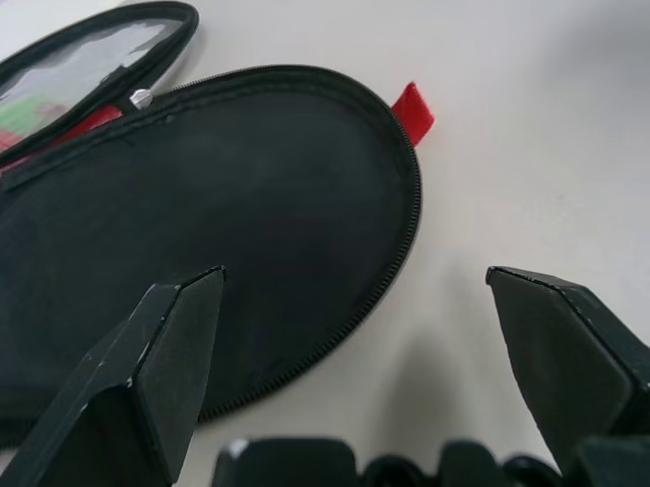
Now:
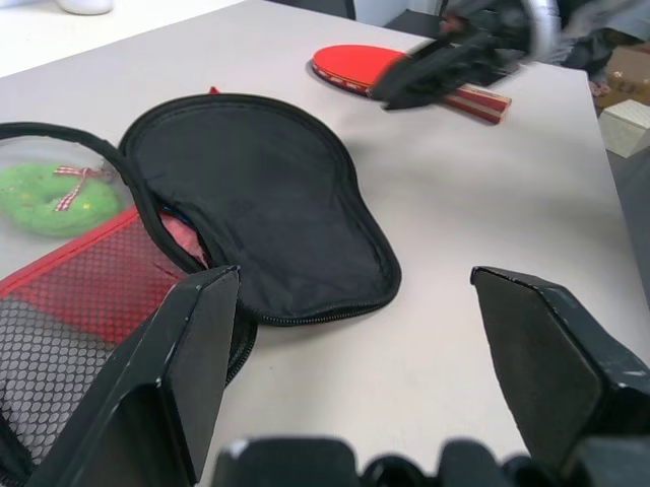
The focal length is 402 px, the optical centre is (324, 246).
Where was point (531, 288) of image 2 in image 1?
on the gripper
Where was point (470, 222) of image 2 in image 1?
out of view
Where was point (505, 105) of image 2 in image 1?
out of view
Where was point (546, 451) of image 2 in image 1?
on the gripper
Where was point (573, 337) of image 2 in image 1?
on the gripper
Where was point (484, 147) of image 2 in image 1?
out of view
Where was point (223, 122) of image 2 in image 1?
out of view
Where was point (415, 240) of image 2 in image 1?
out of view
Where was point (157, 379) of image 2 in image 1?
on the gripper
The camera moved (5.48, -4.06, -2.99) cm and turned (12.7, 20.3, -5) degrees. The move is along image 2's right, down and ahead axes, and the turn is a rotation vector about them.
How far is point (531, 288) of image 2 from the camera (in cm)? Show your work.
Match in image 1: it moves with the camera, so can't triangulate
Estimated depth: about 7.8 cm
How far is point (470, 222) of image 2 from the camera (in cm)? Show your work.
Match in image 1: out of view, so can't triangulate
Estimated depth: about 29.8 cm
